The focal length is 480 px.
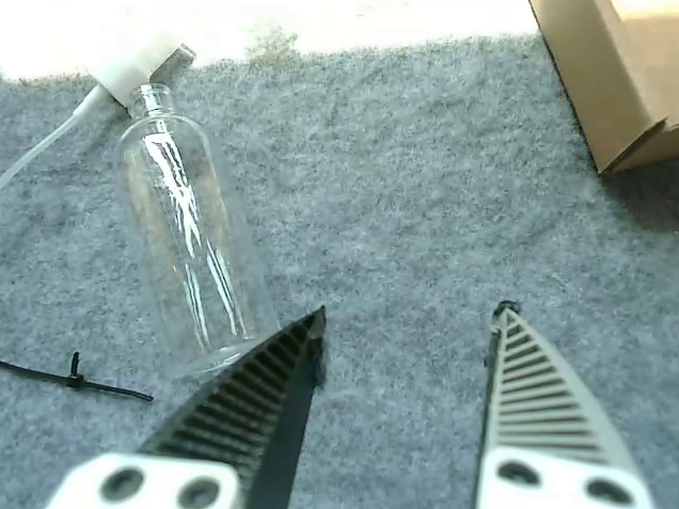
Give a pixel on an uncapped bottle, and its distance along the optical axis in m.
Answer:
(191, 233), 0.201 m

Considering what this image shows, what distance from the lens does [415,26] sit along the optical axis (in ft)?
0.673

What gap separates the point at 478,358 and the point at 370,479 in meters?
0.058

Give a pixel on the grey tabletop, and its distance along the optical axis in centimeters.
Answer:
(425, 191), 19.1 centimeters

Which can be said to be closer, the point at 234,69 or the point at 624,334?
the point at 624,334

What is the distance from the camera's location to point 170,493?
71mm

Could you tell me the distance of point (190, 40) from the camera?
22.0 centimetres

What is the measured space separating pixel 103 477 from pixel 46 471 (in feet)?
0.495

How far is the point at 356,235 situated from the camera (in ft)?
0.628

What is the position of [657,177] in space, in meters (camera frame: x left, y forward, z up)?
(-0.118, 0.180, 0.029)

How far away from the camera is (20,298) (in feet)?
0.681

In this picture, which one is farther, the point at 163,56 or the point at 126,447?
the point at 163,56

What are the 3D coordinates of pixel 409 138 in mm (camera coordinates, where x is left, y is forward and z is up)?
(-28, 196, 47)

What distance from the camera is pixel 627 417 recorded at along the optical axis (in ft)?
0.545

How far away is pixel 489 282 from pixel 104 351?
15.6 cm

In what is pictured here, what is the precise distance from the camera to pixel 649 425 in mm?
165

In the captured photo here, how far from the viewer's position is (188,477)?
0.074m

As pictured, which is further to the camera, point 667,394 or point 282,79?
point 282,79

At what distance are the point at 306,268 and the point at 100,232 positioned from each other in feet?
0.303
